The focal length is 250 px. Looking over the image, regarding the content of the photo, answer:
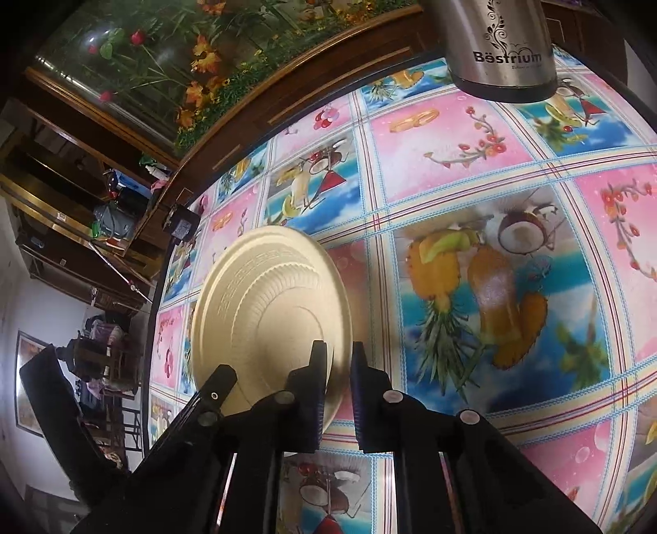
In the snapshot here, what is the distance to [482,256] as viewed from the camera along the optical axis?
13.2 centimetres

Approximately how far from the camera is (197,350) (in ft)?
0.565

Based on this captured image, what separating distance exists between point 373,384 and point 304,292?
0.358 ft

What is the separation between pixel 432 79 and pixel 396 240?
0.747 feet

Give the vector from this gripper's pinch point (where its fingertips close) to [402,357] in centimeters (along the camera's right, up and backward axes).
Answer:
(3.8, -0.7, -1.1)

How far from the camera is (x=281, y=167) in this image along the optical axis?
0.298 meters

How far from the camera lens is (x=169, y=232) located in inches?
15.04

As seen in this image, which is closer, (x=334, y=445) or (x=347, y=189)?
(x=334, y=445)

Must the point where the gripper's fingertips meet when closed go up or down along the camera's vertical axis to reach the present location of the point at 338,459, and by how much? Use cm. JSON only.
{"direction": "down", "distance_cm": 7.7}

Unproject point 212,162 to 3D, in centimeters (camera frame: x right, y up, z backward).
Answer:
(-62.3, 61.0, -106.6)

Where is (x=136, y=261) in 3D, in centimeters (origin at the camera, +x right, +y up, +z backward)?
(-173.9, 19.3, -171.2)

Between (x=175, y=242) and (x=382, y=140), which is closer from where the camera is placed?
(x=382, y=140)

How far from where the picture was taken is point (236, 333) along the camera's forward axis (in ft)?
0.638

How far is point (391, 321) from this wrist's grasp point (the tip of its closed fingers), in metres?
0.042

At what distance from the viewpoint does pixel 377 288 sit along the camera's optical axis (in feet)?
0.542

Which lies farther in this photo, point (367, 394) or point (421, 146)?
point (421, 146)

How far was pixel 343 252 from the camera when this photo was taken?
0.630 ft

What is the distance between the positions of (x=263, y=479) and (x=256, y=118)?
1.173m

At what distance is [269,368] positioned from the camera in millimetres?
184

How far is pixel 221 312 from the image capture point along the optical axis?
191 mm

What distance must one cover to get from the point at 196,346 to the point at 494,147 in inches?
11.05

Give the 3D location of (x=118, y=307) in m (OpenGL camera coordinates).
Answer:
(-3.377, -0.380, -2.858)

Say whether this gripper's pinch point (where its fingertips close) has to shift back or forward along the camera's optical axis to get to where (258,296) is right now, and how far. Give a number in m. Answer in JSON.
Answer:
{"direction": "forward", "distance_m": 0.071}

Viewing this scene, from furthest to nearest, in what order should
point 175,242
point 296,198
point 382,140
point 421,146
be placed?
point 175,242 → point 296,198 → point 382,140 → point 421,146

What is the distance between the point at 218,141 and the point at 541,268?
4.137ft

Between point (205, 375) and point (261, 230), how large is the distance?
0.383ft

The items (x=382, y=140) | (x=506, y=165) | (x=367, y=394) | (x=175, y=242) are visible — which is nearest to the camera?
(x=367, y=394)
